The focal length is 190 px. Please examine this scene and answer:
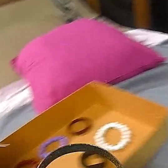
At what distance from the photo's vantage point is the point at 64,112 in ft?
1.306

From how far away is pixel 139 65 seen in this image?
52.4 centimetres

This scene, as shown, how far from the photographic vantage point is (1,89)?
639 millimetres

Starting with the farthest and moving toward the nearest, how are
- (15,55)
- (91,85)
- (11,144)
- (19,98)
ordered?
(15,55), (19,98), (91,85), (11,144)

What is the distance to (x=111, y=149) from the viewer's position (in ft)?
1.019

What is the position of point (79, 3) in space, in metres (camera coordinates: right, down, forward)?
(-0.023, -0.492, 1.088)

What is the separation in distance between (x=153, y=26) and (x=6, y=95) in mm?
852

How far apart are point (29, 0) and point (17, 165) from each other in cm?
84.5

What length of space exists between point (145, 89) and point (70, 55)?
219 millimetres

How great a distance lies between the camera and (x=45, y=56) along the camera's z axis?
52.5cm

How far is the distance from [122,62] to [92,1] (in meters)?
0.798

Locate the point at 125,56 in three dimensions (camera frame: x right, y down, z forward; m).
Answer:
(0.111, -0.078, 0.516)

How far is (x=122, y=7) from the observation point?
3.366 feet

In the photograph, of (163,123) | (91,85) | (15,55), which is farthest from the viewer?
(15,55)

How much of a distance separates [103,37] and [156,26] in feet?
2.031

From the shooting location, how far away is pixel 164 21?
1.058m

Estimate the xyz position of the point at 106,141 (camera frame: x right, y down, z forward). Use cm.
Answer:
(4.2, 10.3, 33.4)

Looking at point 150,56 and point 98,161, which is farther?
point 150,56

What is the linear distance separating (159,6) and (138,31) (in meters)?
0.326

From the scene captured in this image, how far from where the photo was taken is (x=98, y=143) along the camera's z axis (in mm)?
327

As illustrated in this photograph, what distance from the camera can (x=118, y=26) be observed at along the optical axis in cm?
100.4

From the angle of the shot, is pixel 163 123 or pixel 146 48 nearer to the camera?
pixel 163 123

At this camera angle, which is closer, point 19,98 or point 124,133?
point 124,133
